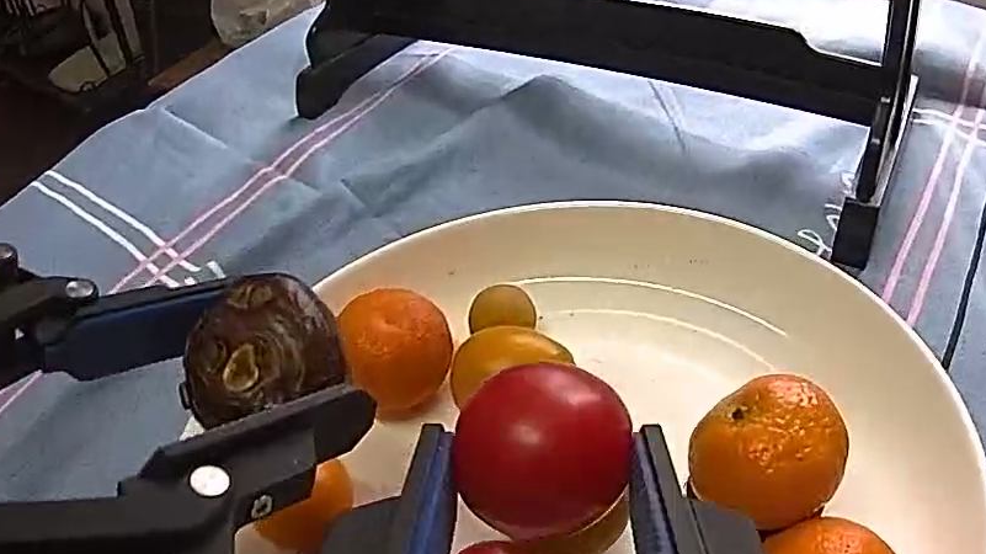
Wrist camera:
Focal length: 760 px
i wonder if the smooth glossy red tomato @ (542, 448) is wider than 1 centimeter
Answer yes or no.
Yes.
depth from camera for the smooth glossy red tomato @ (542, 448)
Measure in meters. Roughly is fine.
0.11 meters.
